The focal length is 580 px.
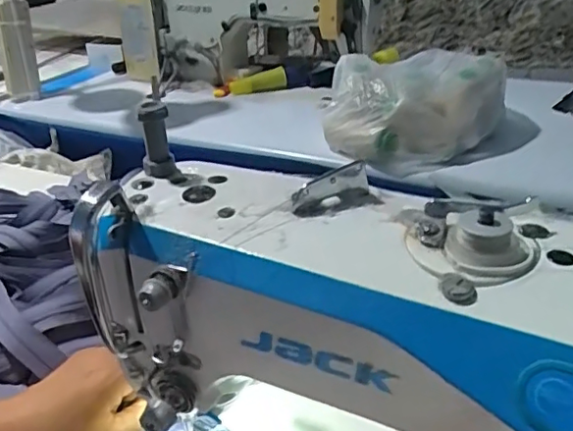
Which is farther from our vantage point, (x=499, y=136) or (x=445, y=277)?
(x=499, y=136)

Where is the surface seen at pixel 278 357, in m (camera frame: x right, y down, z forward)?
(-0.004, 0.067, 0.270)

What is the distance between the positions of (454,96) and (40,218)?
1.968ft

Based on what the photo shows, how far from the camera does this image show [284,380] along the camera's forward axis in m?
0.277

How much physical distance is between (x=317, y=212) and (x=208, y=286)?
0.062 m

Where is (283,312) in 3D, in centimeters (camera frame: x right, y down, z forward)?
(-0.2, 4.3, 25.3)

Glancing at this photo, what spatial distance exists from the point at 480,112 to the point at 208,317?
0.700 metres

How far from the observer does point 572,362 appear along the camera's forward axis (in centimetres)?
20.1

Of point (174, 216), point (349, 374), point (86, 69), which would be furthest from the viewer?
point (86, 69)

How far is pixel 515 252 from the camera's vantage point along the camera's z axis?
9.13 inches

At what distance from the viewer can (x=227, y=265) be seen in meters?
0.261

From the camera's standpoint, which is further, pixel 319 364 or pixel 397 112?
pixel 397 112

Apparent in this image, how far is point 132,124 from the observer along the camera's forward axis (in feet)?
3.456

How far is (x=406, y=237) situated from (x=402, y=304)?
3.9cm

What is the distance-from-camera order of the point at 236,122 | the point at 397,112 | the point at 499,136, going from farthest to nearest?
the point at 236,122, the point at 499,136, the point at 397,112

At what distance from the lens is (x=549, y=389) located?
0.204 metres

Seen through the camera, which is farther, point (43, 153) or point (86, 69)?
point (86, 69)

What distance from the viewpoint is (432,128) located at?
2.682ft

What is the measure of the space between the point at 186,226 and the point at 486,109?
2.336 ft

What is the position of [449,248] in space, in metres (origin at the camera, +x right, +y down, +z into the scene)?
(0.067, 0.014, 0.242)

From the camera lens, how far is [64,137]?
1089 mm

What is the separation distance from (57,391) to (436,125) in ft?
1.994

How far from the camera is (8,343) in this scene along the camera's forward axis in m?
0.461
